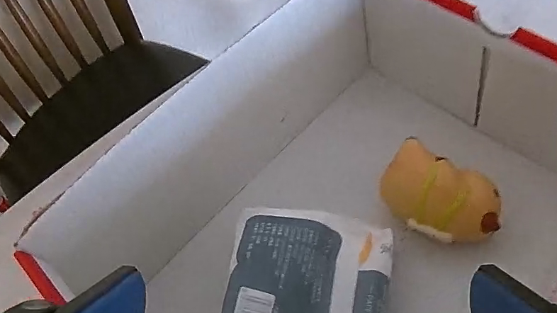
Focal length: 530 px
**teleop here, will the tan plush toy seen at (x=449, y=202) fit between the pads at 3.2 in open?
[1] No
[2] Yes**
2

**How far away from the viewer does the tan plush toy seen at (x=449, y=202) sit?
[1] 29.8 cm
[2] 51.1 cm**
1

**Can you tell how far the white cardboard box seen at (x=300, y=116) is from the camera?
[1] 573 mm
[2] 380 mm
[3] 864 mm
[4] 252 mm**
2

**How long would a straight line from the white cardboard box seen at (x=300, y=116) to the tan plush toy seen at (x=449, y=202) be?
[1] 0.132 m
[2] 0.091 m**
1

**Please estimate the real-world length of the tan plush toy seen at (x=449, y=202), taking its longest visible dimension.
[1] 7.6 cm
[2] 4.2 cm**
1

